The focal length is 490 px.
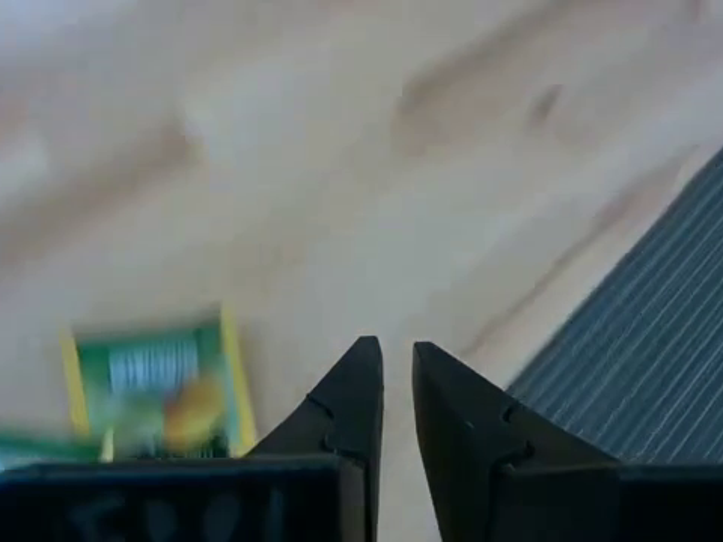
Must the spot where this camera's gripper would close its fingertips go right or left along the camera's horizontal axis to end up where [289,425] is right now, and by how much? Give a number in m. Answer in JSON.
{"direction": "left", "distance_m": 0.019}

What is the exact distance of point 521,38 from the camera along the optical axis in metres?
0.272

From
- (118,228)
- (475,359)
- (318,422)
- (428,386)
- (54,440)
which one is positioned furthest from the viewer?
(475,359)

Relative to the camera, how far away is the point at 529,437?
0.065 m

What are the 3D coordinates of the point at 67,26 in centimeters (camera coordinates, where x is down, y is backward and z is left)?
(-11.1, -21.9, 13.4)

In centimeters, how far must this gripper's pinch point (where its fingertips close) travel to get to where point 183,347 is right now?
12.3

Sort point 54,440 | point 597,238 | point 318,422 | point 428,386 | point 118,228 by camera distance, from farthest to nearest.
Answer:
1. point 597,238
2. point 118,228
3. point 54,440
4. point 428,386
5. point 318,422

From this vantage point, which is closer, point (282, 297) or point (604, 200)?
point (282, 297)

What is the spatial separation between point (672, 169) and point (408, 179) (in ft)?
0.517

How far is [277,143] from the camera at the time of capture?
230mm

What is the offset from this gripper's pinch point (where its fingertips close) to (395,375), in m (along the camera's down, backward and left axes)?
(0.027, -0.110, -0.006)

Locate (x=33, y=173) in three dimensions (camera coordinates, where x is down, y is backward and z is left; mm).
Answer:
(-41, -204, 139)

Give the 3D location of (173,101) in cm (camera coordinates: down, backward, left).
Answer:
(-7.8, -22.3, 8.6)

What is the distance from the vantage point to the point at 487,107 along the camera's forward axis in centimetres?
25.8

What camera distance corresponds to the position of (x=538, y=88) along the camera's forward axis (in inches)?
10.52

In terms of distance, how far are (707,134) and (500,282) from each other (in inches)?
6.56

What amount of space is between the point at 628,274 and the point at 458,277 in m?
0.096

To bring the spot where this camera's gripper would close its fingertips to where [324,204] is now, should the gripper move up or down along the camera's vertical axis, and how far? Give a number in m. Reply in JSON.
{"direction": "up", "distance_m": 0.051}

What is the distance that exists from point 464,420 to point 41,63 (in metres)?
0.241

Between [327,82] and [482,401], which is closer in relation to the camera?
[482,401]

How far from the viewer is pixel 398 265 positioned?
0.755 ft

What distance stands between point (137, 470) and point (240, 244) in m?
0.187

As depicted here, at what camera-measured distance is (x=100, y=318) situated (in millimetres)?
199

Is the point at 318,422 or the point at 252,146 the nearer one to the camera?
the point at 318,422

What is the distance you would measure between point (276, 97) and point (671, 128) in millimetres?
225

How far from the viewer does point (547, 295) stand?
24.3 cm

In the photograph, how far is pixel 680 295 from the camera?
259 mm
